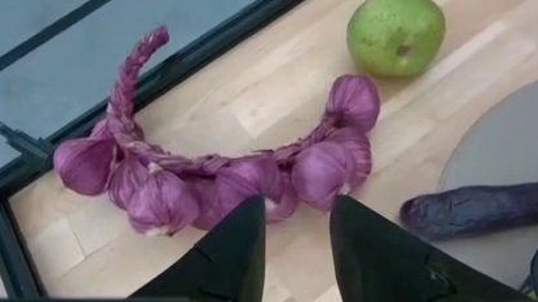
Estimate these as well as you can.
The gripper-frame move from the fingertips to the green fruit near (398, 21) is 106mm right, 33mm up and 262mm forward.
The gap from the gripper tips to the dark purple long vegetable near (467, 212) is around 241mm.
